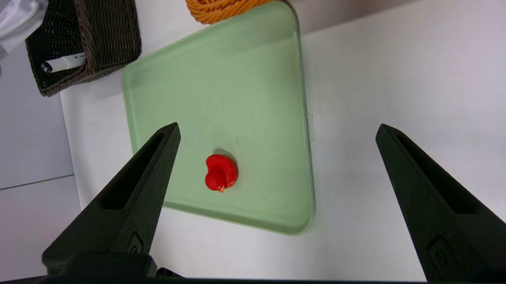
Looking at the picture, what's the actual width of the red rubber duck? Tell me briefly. Width-wise, the red rubber duck comes in at 40mm.
